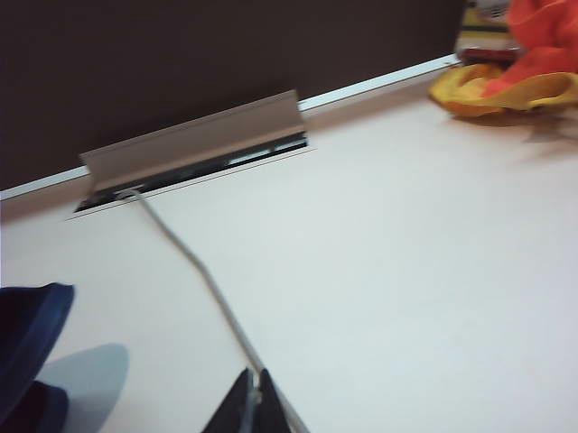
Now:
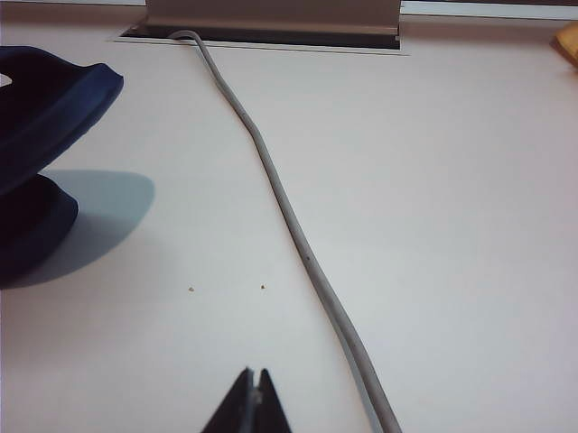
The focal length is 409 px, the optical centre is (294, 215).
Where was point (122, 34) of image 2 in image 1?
[75, 210]
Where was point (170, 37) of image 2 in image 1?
[115, 199]
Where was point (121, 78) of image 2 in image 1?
[71, 287]
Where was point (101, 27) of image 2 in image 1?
[55, 208]
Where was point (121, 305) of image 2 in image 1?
out of view
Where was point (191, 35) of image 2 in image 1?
[131, 193]
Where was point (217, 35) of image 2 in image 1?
[153, 182]
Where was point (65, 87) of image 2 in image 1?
[29, 312]
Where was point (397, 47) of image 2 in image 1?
[305, 144]
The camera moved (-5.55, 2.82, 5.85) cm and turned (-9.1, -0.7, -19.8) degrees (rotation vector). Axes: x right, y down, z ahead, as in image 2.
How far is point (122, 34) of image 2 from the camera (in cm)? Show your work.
Same point in image 1: (75, 210)
Lens distortion: small
Without the rotation = (75, 210) rotated by (9.1, 0.7, 19.8) degrees = (101, 70)
Shift in y = 70 - 34 = 36 px
Pixels from centre = 70 - 215 = -145 px
Depth = (focal length · move down - pixels from centre · move ahead) / shift = (409 · 2.82 - (-145) · 5.85) / 36 = (1153.38 - (-848.25)) / 36 = 2001.63 / 36 = 55.6 cm
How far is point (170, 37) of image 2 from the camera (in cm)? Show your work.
Same point in image 1: (115, 199)
Lens distortion: small
Without the rotation = (115, 199) rotated by (9.1, 0.7, 19.8) degrees = (143, 73)
Shift in y = 73 - 37 = 36 px
Pixels from centre = 73 - 215 = -142 px
Depth = (focal length · move down - pixels from centre · move ahead) / shift = (409 · 2.82 - (-142) · 5.85) / 36 = (1153.38 - (-830.7)) / 36 = 1984.08 / 36 = 55.1 cm
